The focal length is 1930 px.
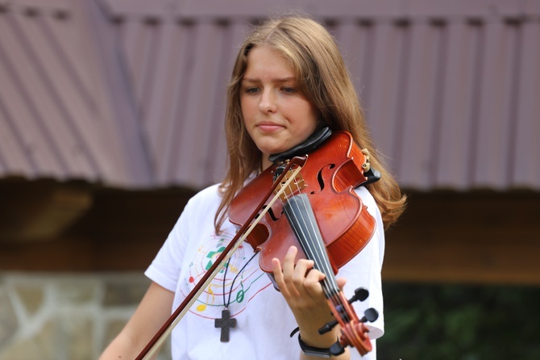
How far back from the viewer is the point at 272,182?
15.0 feet

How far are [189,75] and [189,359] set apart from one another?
17.2ft

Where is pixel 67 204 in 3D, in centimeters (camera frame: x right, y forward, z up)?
(-93, 884, -11)

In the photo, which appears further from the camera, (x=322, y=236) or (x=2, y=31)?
(x=2, y=31)

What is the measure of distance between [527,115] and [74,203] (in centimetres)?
213

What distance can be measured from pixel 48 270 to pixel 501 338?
14.8 feet

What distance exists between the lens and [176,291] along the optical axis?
4.64m

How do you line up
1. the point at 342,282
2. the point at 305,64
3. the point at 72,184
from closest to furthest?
the point at 342,282 → the point at 305,64 → the point at 72,184

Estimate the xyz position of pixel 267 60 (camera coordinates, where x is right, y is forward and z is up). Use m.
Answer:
(0.00, 4.50, 0.28)

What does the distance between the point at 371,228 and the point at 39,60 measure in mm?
5223

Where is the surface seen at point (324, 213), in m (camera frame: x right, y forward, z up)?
(0.12, 4.16, -0.07)

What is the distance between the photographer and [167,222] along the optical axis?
991cm

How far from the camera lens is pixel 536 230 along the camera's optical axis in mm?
9328

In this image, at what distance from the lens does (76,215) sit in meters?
9.19

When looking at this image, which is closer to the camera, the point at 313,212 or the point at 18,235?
the point at 313,212

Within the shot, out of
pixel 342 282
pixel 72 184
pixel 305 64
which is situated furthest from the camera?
pixel 72 184

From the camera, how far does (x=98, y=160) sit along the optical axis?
28.7 ft

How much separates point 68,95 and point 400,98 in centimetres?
158

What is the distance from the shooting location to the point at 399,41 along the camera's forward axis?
9.42m

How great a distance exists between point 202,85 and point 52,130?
1.08 m

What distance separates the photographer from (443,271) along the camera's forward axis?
31.5 ft

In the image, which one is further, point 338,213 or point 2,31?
point 2,31

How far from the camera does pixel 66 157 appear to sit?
848 centimetres
